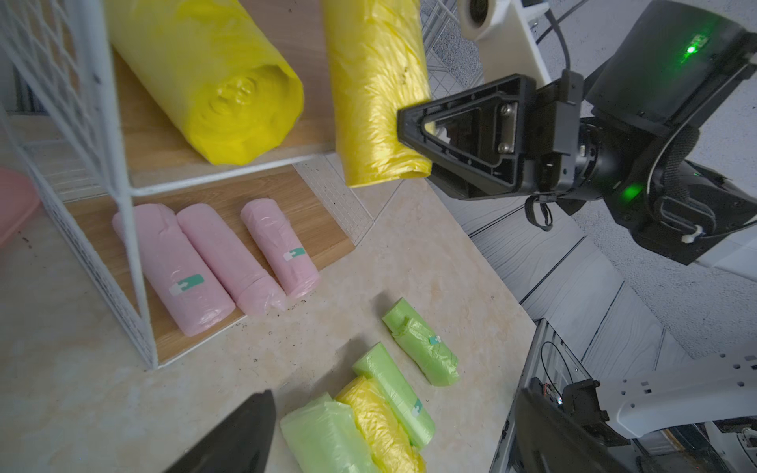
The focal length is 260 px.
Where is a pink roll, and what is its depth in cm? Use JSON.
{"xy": [266, 222], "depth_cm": 34.2}
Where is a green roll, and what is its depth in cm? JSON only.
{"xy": [377, 367], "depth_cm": 34.4}
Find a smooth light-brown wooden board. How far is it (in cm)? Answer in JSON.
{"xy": [327, 243], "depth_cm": 43.2}
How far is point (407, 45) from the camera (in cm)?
14.5
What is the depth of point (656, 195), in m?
0.188
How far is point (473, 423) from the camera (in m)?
0.435
